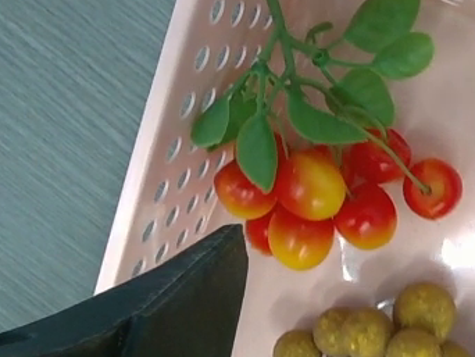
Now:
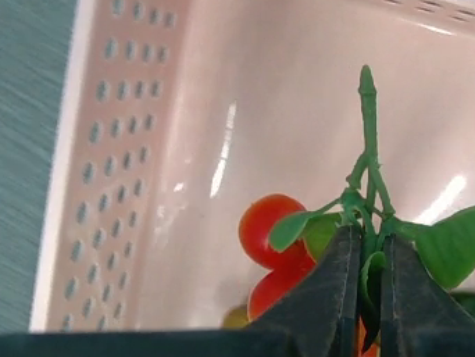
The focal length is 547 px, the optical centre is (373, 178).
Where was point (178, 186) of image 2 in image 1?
hidden
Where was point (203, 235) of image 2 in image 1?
hidden
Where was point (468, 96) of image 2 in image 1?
out of view
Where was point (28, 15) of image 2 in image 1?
out of view
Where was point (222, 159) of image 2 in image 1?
hidden
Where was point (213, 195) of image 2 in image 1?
hidden
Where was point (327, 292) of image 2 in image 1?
on the gripper
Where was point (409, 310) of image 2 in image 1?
on the gripper
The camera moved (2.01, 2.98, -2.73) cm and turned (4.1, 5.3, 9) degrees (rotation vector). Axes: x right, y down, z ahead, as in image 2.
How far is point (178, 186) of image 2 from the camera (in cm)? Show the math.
Same point in image 1: hidden, so can't triangulate
Depth by eye ≈ 26.2 cm
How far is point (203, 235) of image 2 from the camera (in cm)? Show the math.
Same point in image 1: hidden, so can't triangulate
Depth by eye ≈ 26.8 cm
